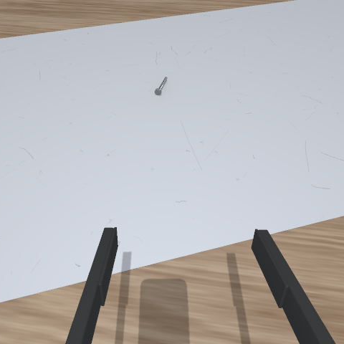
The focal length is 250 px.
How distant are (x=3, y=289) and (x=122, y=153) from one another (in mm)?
134

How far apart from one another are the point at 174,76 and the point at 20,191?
200 mm

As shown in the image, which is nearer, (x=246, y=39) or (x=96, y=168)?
(x=96, y=168)

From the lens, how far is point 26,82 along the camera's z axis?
0.276 metres

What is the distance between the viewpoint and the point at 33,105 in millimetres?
256

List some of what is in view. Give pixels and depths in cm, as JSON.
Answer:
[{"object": "bolt", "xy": [159, 89], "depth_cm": 26.4}]

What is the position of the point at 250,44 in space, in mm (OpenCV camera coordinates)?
(101, -166, 326)

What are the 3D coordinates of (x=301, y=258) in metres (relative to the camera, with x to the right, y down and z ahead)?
(0.092, 0.062, 0.181)

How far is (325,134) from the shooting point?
0.801 ft

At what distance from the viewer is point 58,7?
371 mm

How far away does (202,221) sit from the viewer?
0.633 ft

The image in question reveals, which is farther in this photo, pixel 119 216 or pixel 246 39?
pixel 246 39

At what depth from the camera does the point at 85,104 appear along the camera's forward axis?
259mm

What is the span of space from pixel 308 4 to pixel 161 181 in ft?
1.258

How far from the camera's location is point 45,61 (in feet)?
0.974

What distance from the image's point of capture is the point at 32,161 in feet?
0.717

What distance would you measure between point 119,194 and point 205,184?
2.85 inches
